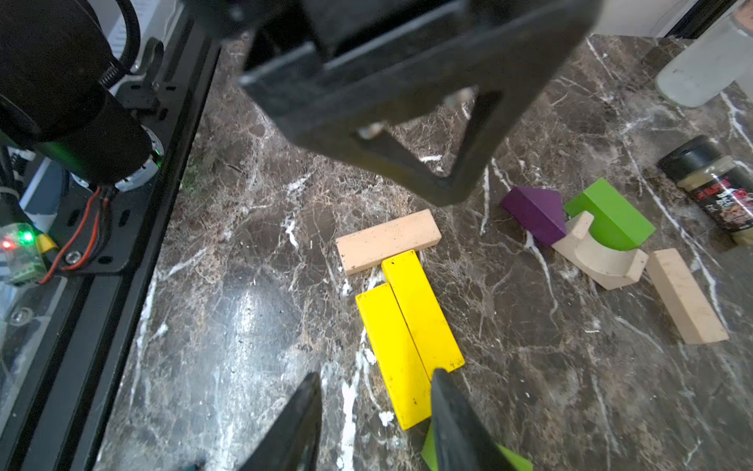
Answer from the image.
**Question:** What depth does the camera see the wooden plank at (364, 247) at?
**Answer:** 22.2 cm

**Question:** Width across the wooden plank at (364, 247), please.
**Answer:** 2.8 cm

